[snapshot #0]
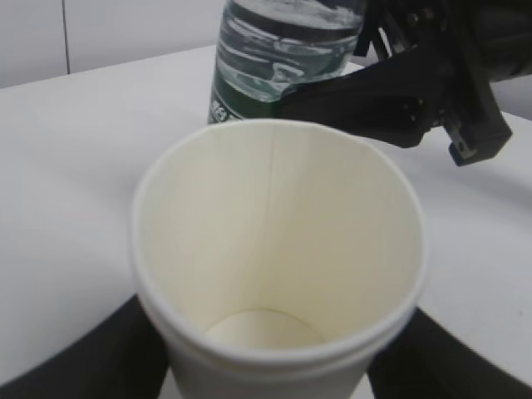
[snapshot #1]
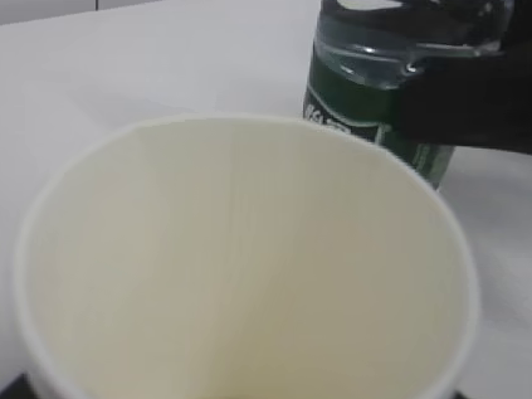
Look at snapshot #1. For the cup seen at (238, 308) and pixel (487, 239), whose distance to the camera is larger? pixel (487, 239)
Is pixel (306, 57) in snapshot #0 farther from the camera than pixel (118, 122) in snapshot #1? no
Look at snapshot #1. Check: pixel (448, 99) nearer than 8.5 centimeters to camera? no
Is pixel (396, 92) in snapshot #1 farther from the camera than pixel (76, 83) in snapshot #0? no
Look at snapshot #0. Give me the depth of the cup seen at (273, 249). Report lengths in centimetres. 13.9 centimeters
